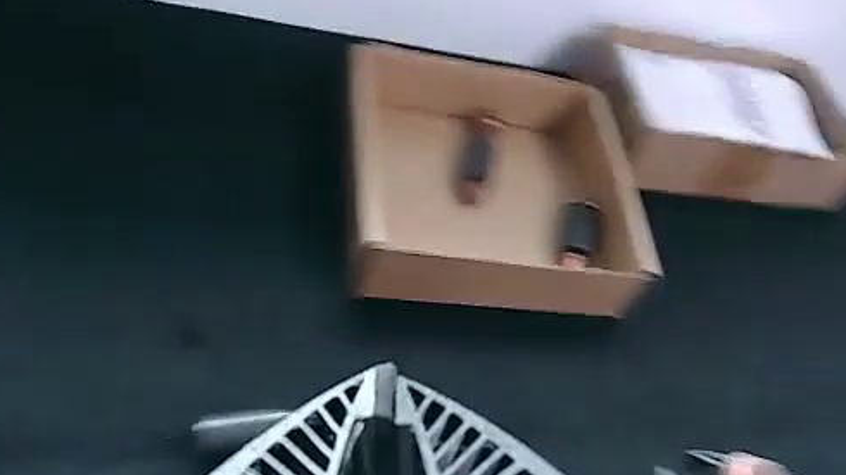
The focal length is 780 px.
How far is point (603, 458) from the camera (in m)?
0.389
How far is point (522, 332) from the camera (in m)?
0.418
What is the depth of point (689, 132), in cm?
52.7
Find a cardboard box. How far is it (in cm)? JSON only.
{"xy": [492, 277], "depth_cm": 40.5}
